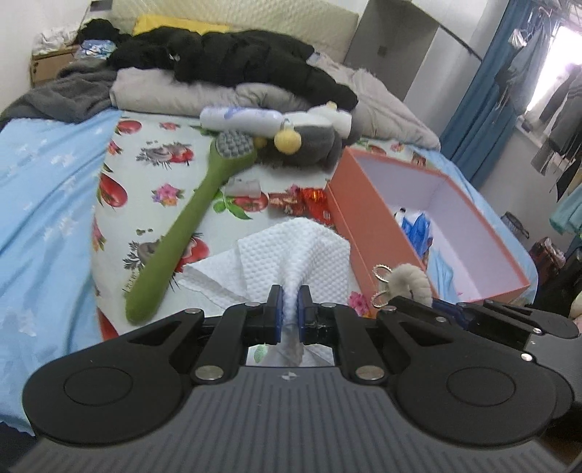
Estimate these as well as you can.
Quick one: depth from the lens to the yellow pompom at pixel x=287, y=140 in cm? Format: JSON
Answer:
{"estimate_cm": 51.6}
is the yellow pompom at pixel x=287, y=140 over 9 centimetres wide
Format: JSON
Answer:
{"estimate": false}
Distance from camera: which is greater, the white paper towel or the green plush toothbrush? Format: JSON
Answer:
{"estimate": "green plush toothbrush"}
